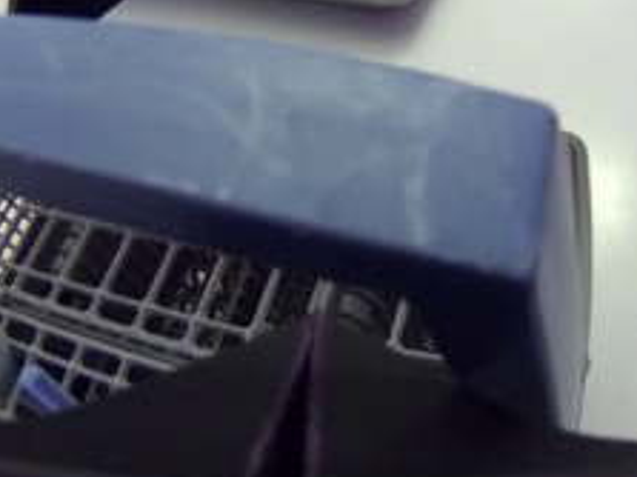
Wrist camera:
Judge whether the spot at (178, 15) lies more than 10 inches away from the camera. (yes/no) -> yes
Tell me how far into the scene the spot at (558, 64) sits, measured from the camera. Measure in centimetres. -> roughly 30.6 centimetres
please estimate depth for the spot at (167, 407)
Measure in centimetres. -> roughly 6.3 centimetres
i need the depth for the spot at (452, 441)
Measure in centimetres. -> roughly 5.5 centimetres
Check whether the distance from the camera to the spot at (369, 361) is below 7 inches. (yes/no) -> yes
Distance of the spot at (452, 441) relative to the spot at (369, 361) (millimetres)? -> roughly 31 millimetres
